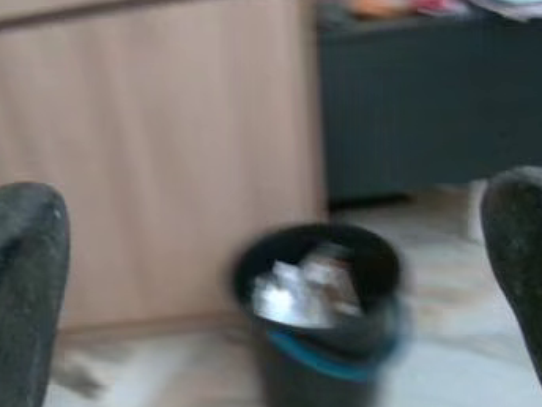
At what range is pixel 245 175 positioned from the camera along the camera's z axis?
105.3 cm

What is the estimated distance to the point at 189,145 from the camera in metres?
1.02

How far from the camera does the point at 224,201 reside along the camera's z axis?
3.527 feet

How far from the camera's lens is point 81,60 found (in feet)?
3.10

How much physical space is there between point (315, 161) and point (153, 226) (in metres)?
0.30

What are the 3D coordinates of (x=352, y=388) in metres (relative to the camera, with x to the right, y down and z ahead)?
(0.122, 0.280, 0.950)

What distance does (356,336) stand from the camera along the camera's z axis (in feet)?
2.94

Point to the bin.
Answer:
[319,321]

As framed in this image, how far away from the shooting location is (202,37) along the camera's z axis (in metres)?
0.94

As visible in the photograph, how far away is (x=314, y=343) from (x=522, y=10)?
61.4 cm

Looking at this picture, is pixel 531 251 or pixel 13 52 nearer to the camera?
pixel 531 251

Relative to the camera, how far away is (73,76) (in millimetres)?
955

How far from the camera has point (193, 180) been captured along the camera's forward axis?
1053 mm

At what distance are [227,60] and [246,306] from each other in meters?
0.37

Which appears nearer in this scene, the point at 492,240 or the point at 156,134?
the point at 492,240

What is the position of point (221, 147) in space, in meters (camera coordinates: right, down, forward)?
(-0.081, -0.089, 1.025)

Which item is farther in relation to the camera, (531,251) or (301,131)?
(301,131)

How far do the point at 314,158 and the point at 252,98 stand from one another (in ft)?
0.47
